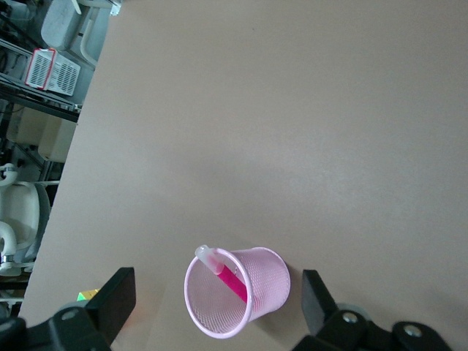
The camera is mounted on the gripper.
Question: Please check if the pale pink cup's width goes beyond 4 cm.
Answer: yes

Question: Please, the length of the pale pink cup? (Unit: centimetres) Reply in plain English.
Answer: At full length, the pale pink cup measures close to 12.8 cm.

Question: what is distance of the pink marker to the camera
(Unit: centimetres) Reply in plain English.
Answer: From where the picture was taken, the pink marker is about 33.7 cm away.

